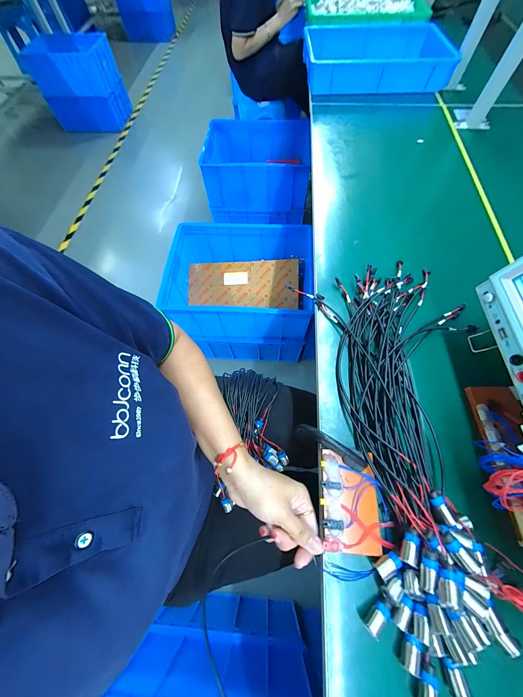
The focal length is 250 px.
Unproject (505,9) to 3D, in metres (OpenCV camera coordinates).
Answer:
(0.646, -0.899, 0.649)

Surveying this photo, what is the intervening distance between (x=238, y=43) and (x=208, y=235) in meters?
1.008

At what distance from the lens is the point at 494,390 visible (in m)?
0.373

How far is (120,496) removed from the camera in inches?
7.95

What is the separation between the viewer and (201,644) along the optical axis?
0.618m

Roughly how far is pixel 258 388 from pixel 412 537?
0.335m

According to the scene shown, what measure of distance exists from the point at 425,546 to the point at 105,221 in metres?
2.334

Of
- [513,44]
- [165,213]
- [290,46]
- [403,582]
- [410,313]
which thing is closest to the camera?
[403,582]

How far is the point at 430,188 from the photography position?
0.891 m

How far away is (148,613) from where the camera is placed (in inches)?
8.50

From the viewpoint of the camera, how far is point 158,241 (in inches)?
76.61

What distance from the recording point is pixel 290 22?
3.843 ft

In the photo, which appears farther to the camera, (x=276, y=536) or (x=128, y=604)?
(x=276, y=536)

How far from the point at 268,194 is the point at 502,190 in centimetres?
89.7

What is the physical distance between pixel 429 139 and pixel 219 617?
1.606 metres

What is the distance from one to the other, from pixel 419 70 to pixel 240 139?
3.073ft

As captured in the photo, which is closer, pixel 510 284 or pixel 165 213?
pixel 510 284

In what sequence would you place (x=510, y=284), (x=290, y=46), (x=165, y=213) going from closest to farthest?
1. (x=510, y=284)
2. (x=290, y=46)
3. (x=165, y=213)

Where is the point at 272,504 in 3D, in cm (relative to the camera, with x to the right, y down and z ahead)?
(1.2, 18.3, 28.7)

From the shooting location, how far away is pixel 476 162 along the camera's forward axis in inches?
30.29

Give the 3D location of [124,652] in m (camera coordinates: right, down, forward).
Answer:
(-0.111, 0.247, 0.199)

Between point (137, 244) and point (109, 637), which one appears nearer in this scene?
point (109, 637)

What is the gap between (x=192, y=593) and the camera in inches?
16.36
